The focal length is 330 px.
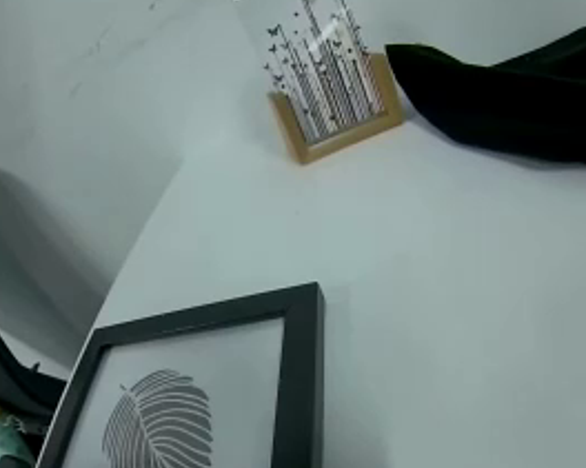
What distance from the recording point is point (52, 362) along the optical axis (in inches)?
30.44

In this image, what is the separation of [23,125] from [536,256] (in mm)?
574

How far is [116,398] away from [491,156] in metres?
0.28

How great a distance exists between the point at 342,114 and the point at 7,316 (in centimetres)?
88.6

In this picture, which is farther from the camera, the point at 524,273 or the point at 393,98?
the point at 393,98

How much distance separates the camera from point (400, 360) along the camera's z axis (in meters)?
0.13

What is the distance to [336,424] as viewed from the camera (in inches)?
4.56

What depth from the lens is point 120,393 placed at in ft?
0.46

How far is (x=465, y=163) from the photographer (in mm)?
226

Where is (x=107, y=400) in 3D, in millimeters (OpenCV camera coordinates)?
(-93, 78, 138)

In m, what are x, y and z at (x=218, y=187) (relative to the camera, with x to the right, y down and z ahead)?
(-0.072, -0.047, 0.330)

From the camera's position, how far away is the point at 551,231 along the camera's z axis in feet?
0.51

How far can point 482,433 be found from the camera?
0.10m

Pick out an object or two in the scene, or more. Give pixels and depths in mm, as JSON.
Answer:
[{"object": "floppy black cloth pouch", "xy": [553, 96], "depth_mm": 191}, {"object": "small wooden card stand", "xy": [318, 76], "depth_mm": 286}]

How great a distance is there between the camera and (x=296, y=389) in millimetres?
122

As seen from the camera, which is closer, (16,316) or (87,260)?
(87,260)

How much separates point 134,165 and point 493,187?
41.9cm

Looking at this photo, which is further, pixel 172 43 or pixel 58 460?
pixel 172 43
